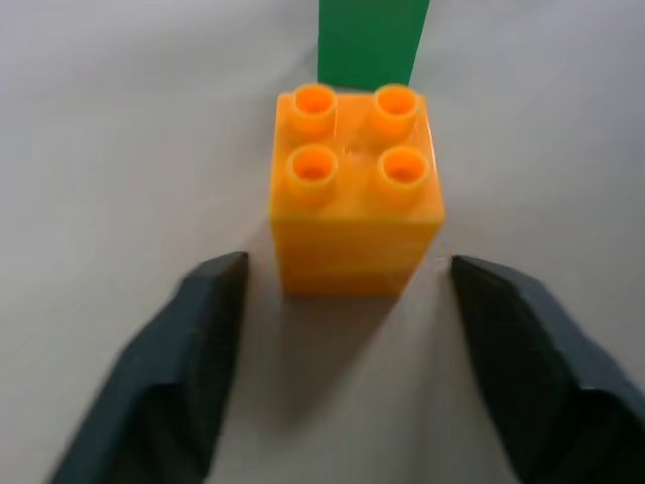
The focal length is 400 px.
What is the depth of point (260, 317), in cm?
9.5
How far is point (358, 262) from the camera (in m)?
0.086
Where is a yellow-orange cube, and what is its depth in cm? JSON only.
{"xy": [355, 192], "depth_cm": 7.6}
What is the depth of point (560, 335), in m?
0.064
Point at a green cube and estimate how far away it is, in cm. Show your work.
Location: (372, 40)
Endpoints: (318, 45), (417, 45)
Apparent span = 417 - 318 = 99 px
Actual span: about 3.0 cm
Distance from the camera = focal length * actual span / apparent span = 400 * 3.0 / 99 = 12.1 cm
